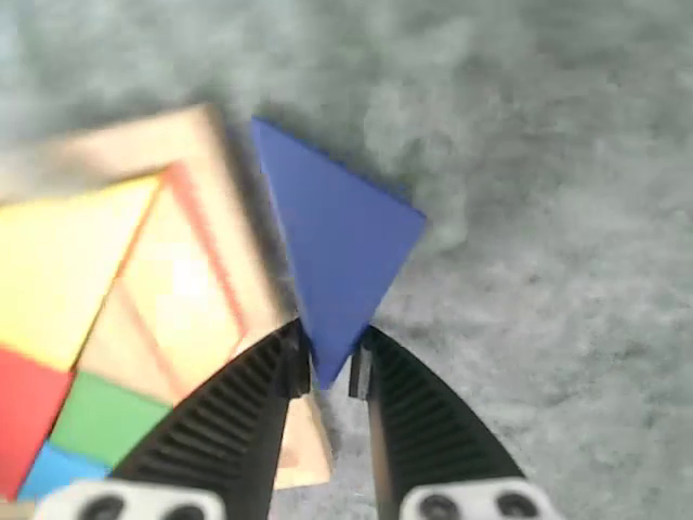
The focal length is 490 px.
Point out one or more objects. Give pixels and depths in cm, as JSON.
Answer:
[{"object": "dark blue triangle", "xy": [335, 239], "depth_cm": 11.1}]

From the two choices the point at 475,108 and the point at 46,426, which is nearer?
the point at 475,108

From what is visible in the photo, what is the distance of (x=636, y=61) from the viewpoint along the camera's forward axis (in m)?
0.108

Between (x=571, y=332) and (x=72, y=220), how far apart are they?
0.135 meters

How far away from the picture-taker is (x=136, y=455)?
0.080 meters

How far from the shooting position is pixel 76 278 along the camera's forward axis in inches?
4.91

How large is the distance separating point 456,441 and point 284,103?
0.082 m

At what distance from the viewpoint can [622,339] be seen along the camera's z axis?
0.463 ft

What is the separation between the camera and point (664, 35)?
10.6 centimetres

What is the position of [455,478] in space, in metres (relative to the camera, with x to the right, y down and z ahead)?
(0.016, 0.036, 0.080)

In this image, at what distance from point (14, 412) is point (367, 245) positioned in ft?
0.395

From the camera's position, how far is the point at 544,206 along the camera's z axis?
124 millimetres

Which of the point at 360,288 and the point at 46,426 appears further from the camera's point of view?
the point at 46,426

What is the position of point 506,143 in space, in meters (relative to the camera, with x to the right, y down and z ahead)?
(0.036, -0.028, 0.117)

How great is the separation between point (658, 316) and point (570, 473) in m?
0.062

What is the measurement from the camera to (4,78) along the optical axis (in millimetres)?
112

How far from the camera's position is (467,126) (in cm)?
11.5
